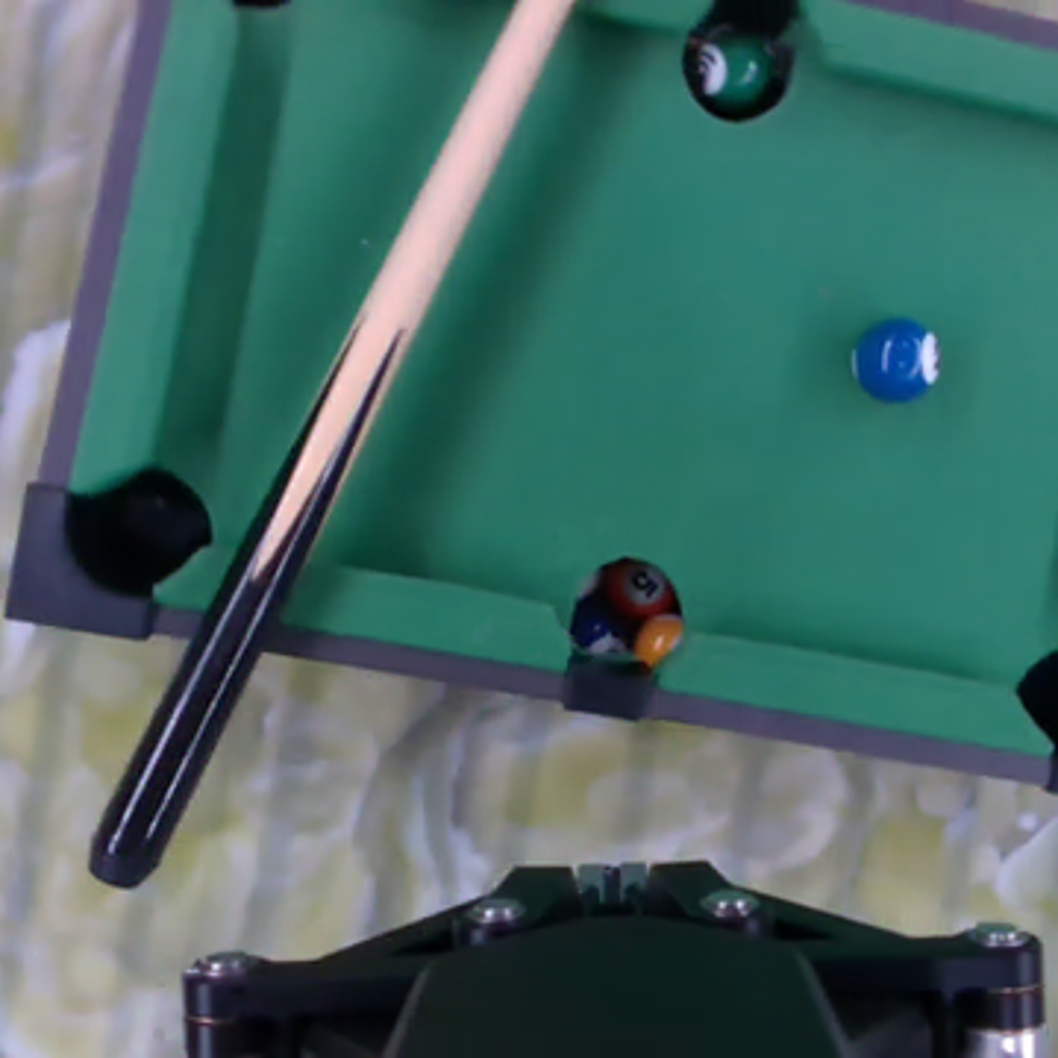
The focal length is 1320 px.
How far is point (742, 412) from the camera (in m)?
0.414
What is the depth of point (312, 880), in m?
0.459
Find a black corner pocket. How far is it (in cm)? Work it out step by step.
Pixel: (136, 527)
Edges: (76, 557), (206, 511)
Size in pixels = sqrt((206 - 76)^2 + (557 - 511)^2) = 138 px
Real size: about 4.1 cm
Distance from the camera = focal length * real size / size in pixels = 1320 * 4.1 / 138 = 39.2 cm
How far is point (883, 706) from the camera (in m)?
0.404
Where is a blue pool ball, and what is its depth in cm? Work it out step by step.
Pixel: (894, 354)
Edges: (853, 360), (936, 360)
Size in pixels = 936 - 853 = 83 px
Real size: about 2.4 cm
Distance from the camera = focal length * real size / size in pixels = 1320 * 2.4 / 83 = 38.2 cm
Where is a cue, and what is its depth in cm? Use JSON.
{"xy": [230, 642], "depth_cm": 36.8}
